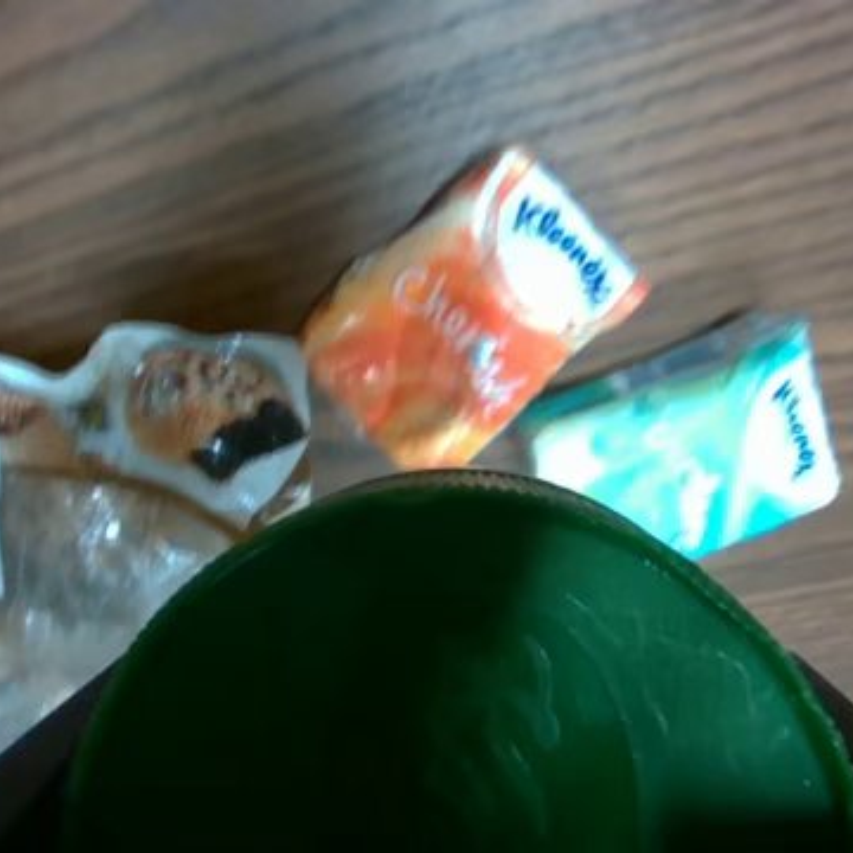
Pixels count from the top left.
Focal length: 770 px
From the camera's view, compared with the orange packet at (456, 318), is the pale green packet at (685, 439) right or left? Format: JSON
Answer: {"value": "right"}
Based on the photo, is the orange packet at (456, 318) narrow enough to grip with fingers that open to 0.8 inches? Format: JSON
Answer: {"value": false}
